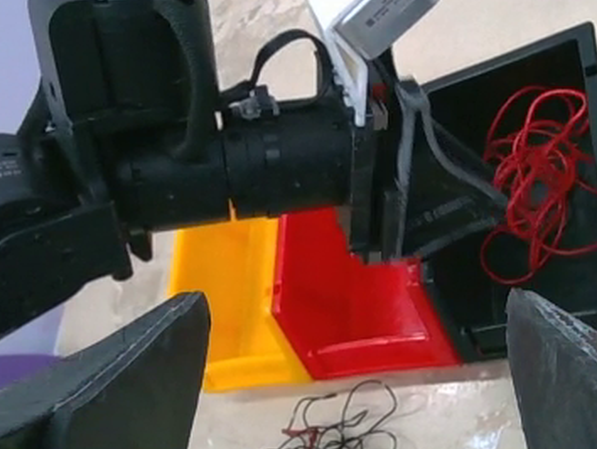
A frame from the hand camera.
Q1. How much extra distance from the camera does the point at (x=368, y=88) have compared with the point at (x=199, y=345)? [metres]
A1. 0.132 metres.

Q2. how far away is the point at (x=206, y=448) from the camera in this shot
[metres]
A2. 0.578 metres.

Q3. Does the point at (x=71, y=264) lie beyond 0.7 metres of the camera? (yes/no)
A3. No.

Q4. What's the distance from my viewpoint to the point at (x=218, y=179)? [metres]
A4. 0.278 metres.

